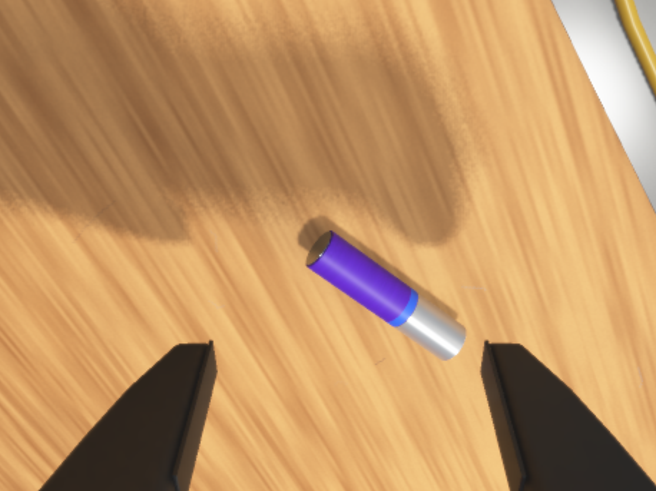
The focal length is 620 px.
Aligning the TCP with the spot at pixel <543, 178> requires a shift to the right.
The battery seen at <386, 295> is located 1.0 inches from the end effector's fingertips.
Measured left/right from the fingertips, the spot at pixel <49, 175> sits 2.8 inches to the left.
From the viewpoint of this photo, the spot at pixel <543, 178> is 5.7 inches away.
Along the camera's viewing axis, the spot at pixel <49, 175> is 5.8 inches out.
